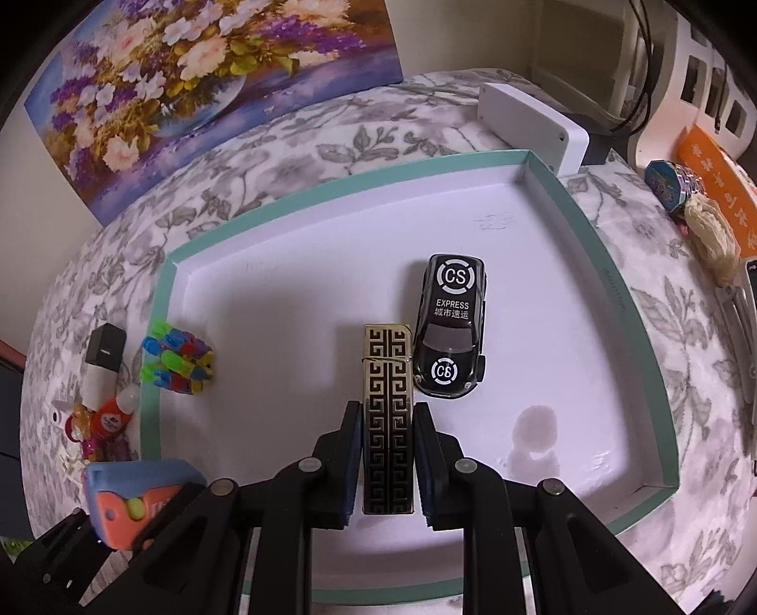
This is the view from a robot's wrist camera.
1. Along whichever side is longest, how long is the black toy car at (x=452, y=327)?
6.8 cm, roughly.
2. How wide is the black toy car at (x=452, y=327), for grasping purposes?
3.1 cm, roughly.
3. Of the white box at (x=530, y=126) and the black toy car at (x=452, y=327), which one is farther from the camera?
The white box, by depth.
